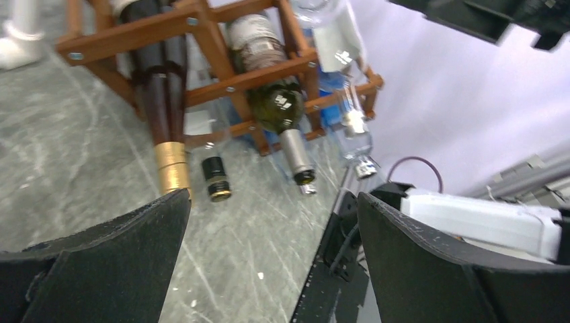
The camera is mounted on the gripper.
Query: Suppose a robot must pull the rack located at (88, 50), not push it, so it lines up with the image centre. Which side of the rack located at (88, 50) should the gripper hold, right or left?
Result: right
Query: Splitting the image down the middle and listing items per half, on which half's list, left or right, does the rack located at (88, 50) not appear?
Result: right
